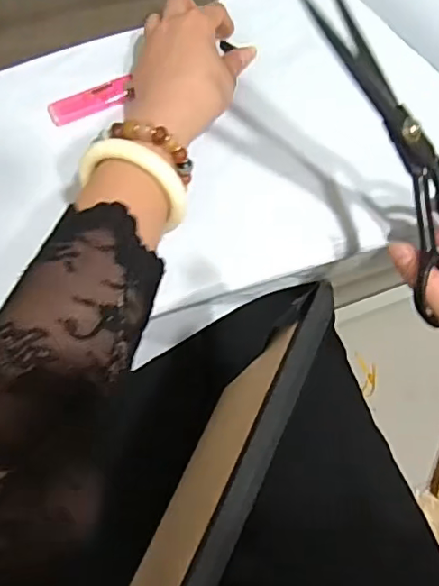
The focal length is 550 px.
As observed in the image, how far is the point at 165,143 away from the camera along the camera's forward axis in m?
0.359

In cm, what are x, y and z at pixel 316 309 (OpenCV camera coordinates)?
(4.7, 0.8, 27.3)

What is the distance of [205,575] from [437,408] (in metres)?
0.963

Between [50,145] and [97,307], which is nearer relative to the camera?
[97,307]

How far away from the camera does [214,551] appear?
23.2 cm

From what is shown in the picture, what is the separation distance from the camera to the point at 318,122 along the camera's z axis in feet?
1.535

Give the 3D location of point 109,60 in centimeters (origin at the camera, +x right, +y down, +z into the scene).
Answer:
(-9.7, -20.4, 48.3)

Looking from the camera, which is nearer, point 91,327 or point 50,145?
point 91,327

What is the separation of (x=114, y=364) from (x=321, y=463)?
0.878 feet

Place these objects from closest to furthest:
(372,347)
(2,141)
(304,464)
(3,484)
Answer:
(3,484)
(2,141)
(304,464)
(372,347)

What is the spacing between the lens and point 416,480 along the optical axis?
107.1 cm

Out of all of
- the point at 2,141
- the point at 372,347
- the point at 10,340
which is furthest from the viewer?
the point at 372,347

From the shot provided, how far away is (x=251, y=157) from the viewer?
463 millimetres

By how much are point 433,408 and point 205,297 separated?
32.50 inches

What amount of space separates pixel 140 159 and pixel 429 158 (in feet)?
0.603

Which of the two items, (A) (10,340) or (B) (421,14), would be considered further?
(B) (421,14)

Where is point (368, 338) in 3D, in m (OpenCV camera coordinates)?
(0.299, 0.092, 1.126)

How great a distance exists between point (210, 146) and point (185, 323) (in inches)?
5.93

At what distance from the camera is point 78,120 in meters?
0.465

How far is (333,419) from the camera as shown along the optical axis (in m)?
0.513

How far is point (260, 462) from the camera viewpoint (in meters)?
0.248

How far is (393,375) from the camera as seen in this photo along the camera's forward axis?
1111 millimetres

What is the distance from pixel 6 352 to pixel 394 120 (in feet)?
0.843
